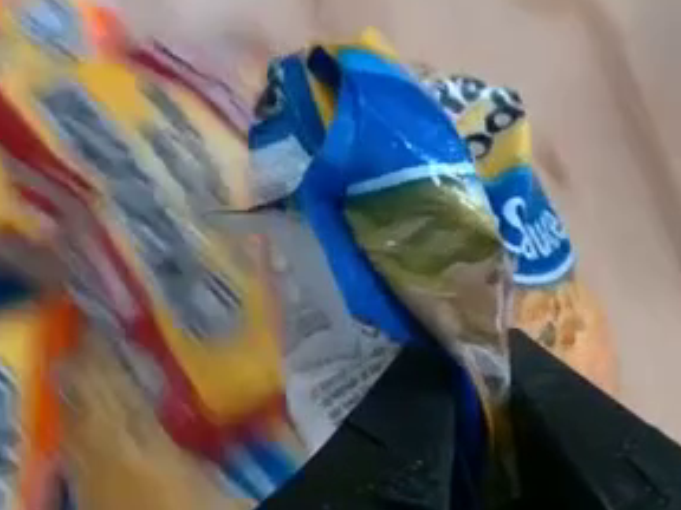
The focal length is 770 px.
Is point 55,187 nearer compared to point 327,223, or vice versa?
point 327,223

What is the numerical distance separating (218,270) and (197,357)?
0.084 feet

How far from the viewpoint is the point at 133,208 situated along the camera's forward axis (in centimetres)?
22.0

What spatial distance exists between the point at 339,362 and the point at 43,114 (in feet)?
0.523

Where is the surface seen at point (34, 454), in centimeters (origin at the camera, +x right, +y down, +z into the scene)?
(-8.6, 5.6, 22.8)

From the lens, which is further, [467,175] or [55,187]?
[55,187]

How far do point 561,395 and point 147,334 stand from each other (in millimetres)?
152

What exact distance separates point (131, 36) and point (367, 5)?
9.4 cm

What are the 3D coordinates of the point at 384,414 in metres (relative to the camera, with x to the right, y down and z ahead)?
(0.005, 0.016, 0.079)

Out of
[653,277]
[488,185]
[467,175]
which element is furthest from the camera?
[653,277]

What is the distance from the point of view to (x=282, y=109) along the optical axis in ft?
0.343

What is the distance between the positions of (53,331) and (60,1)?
0.409 ft

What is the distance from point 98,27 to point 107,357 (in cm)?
12.4

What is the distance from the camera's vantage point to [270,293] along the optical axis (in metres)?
0.228

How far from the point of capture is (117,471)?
228 mm

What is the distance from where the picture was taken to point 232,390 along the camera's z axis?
215 mm

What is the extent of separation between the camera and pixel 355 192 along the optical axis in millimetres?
93

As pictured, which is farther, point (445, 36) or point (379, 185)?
point (445, 36)

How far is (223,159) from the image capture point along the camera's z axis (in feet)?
0.775

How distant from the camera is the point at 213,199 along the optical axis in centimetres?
22.9

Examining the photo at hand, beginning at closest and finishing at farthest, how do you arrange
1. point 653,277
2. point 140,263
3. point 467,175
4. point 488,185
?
point 467,175 → point 488,185 → point 140,263 → point 653,277

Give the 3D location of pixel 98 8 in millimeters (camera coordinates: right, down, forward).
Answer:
(-91, -94, 301)

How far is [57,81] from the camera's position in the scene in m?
0.235
